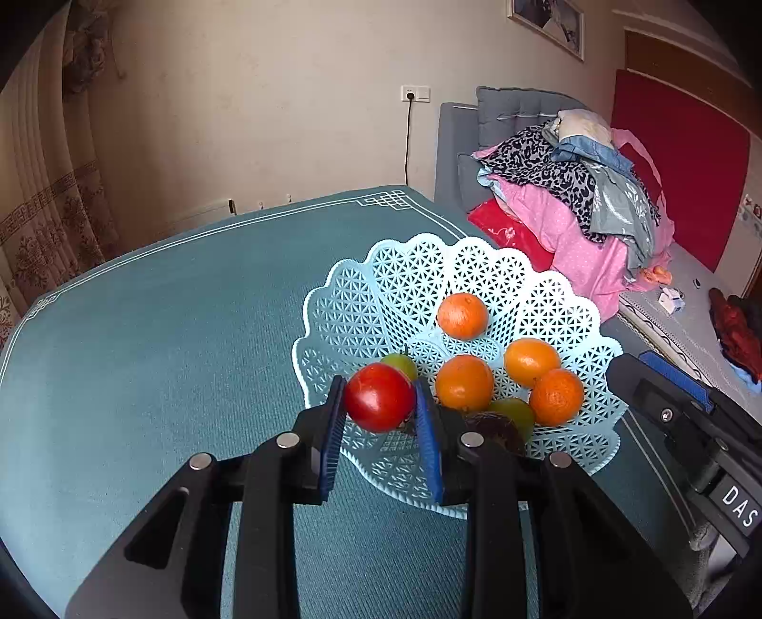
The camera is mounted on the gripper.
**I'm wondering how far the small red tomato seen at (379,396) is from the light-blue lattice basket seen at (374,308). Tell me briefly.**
That's roughly 12.6 centimeters.

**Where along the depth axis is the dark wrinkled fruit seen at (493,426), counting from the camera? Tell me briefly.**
I'd say 12.6 centimeters.

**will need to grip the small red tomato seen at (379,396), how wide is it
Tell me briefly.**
Around 2.6 centimeters, I'd say.

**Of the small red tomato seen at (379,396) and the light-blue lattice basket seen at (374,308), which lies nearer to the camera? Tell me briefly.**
The small red tomato sits closer.

